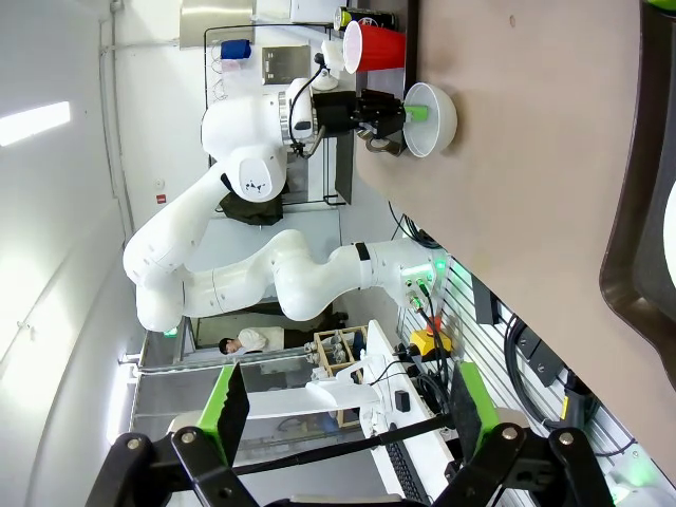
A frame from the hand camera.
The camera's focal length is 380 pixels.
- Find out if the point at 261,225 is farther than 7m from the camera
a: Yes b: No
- b
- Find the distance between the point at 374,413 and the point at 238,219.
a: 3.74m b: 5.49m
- a
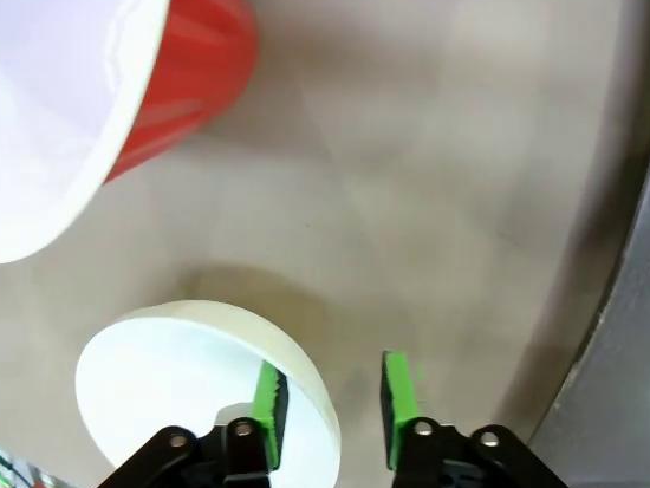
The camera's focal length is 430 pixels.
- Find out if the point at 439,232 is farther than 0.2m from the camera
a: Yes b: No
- b
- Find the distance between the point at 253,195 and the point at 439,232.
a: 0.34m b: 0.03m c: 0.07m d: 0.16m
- c
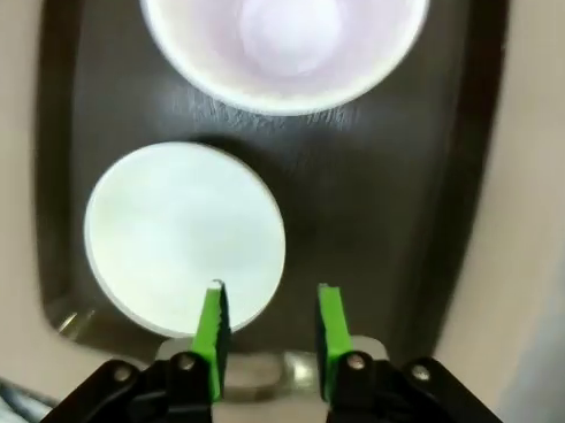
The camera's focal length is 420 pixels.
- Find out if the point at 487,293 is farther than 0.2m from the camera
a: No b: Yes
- b
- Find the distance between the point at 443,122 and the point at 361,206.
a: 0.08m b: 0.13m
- a
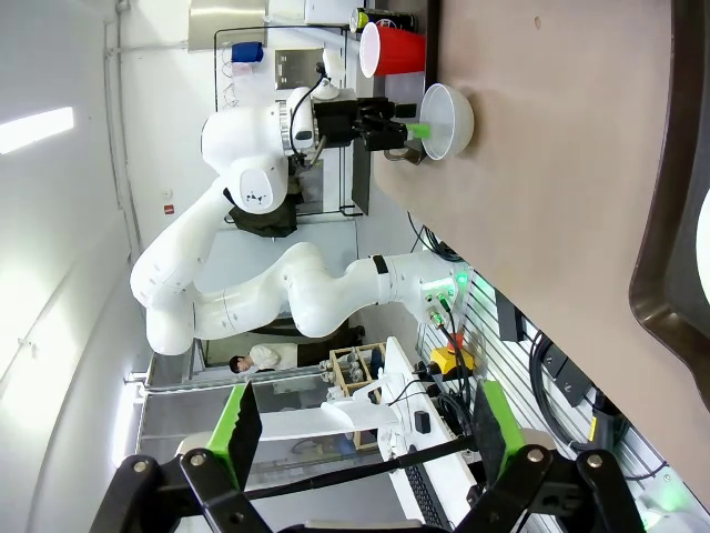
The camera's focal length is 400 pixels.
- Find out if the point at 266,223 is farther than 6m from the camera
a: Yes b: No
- b
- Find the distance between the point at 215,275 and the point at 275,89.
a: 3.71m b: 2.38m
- b
